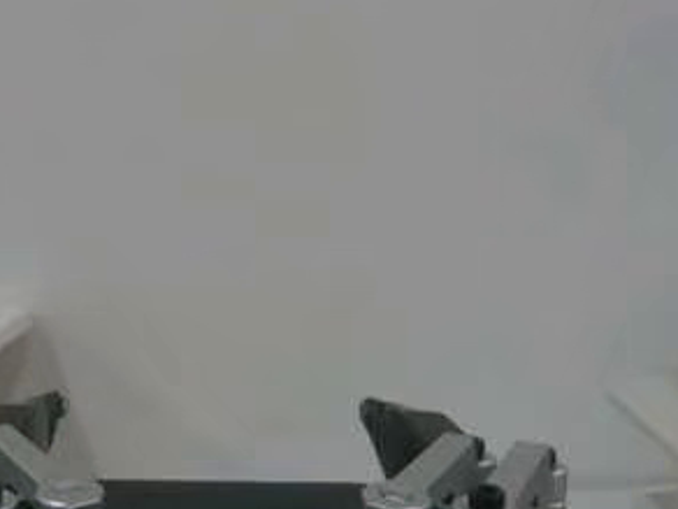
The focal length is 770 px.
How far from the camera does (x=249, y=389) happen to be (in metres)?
0.687

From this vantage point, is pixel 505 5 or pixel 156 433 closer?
pixel 505 5

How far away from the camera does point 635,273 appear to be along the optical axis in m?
0.666

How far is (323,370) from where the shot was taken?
68.3 centimetres

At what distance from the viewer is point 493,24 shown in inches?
25.42

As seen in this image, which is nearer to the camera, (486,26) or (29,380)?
(486,26)

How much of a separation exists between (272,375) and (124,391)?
0.140 m

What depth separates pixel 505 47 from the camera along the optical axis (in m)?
0.648

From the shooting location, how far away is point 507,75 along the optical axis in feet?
2.133

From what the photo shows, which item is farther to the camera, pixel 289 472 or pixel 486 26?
pixel 289 472

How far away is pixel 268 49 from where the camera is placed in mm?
652

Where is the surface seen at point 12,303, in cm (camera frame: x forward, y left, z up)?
(68.5, 30.9, -4.7)

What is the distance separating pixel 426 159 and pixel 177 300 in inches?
9.76

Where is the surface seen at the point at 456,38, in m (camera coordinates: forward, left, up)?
(0.647, -0.092, 0.177)

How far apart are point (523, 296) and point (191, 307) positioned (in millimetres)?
280

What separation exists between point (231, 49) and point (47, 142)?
0.189 metres

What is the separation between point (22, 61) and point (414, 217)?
14.94 inches

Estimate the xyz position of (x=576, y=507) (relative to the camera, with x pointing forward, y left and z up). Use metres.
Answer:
(0.655, -0.181, -0.198)

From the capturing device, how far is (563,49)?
0.647m

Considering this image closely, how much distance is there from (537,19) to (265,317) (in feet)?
1.083

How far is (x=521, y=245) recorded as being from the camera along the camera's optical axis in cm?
66.6
